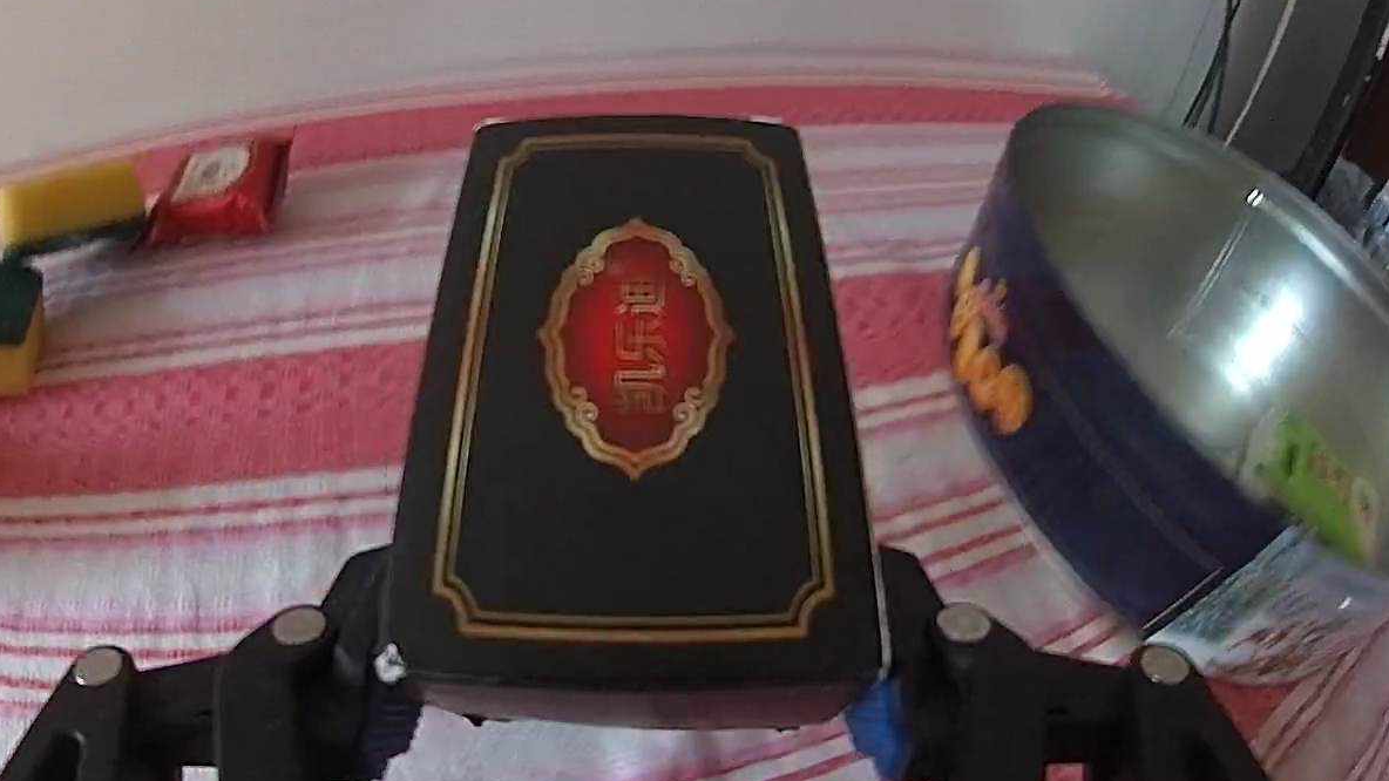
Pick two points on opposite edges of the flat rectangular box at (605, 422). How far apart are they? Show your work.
Physical size ≈ 5.2 cm
Edge pixels: (414, 425), (853, 419)
Size in the image = √((853 − 414)² + (425 − 419)²) = 439 px
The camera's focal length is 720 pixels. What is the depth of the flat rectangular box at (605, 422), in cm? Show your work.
Depth = focal length × physical size / size in the image = 720 × 5.2 / 439 = 8.5 cm
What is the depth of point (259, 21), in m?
0.328
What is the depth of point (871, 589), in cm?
7.1
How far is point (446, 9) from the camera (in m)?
0.361
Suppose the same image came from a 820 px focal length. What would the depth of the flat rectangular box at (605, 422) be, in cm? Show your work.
Depth = focal length × physical size / size in the image = 820 × 5.2 / 439 = 9.7 cm
